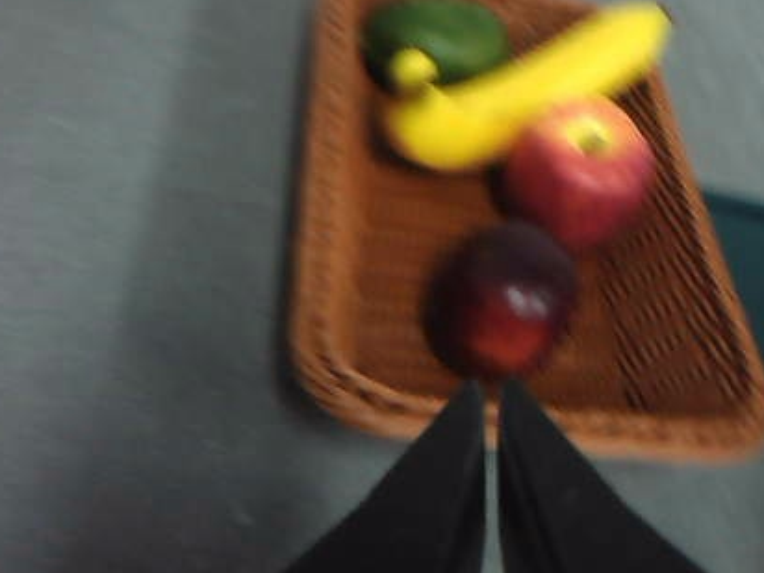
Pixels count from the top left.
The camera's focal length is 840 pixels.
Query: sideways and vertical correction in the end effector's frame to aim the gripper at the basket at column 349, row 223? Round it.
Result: left by 0.06 metres; down by 0.06 metres
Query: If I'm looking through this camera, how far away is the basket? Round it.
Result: around 0.35 metres
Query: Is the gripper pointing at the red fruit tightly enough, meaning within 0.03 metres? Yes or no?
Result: no
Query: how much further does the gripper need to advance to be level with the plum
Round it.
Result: around 0.19 metres
